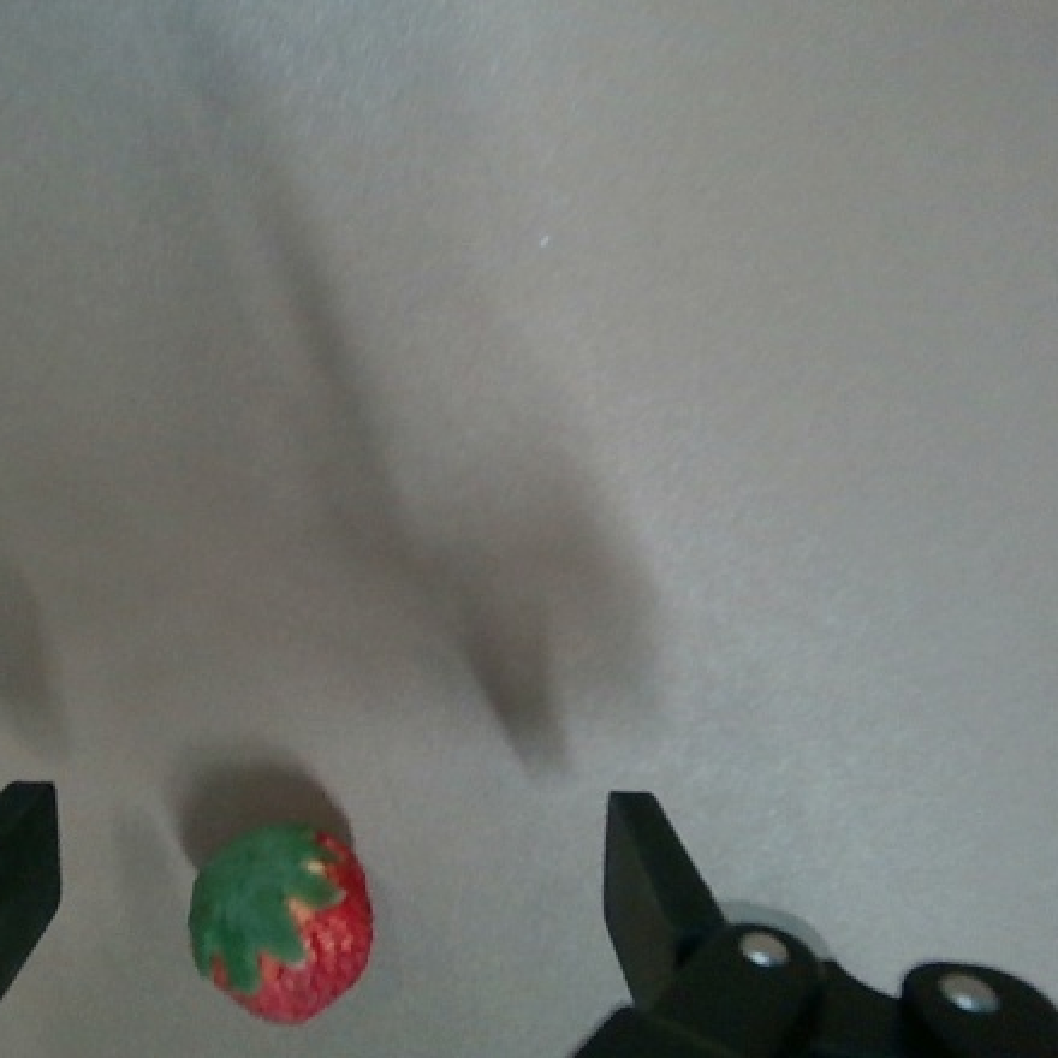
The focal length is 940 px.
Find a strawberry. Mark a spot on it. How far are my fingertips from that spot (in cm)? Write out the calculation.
Where the fingertips would meet: pixel (333, 843), depth ~ 16.4 cm
Strawberry: pixel (280, 919), depth ~ 15.2 cm
Forward = object depth - fingertip depth = 15.2 - 16.4 = -1.2 cm
Right of the fingertips ~ -0.8 cm
Down from the fingertips ~ 0.8 cm
Distance = sqrt(forward**2 + right**2 + down**2) = sqrt((-1.2)**2 + (-0.8)**2 + 0.8**2) = 1.6 cm
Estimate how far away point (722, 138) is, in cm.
15.2
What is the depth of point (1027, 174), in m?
0.151
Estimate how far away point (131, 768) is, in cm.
17.0
